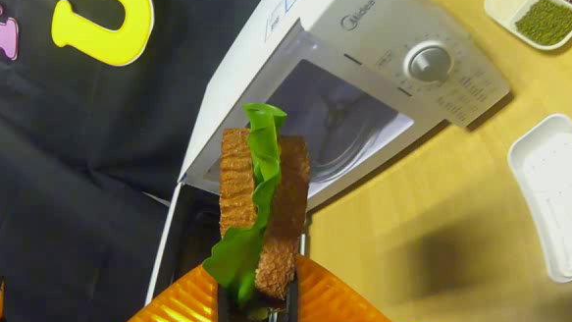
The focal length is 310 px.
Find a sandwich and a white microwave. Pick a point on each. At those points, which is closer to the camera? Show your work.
Sandwich: pixel (265, 166), depth ≈ 12.8 cm
White microwave: pixel (352, 53), depth ≈ 24.8 cm
Compare the depths: 12.8 < 24.8
Closer: sandwich
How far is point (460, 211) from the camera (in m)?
0.279
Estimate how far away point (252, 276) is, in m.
0.108
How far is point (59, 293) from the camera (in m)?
0.978
